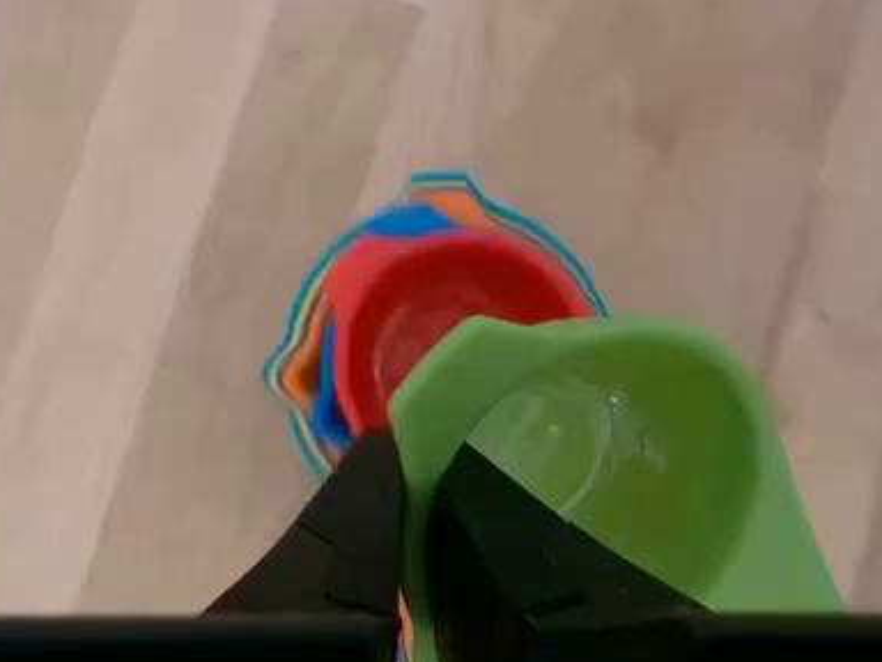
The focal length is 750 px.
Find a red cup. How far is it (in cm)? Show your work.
Position in the image: (412, 286)
Edge pixels: (336, 352), (532, 246)
Size in pixels = √((532 − 336)² + (352 − 246)²) = 223 px
Real size ≈ 5.3 cm
Distance from the camera = focal length × real size ÷ size in pixels = 750 × 5.3 ÷ 223 = 17.8 cm
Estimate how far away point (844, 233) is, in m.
0.242
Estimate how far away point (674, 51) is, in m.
0.248
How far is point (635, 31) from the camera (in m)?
0.249
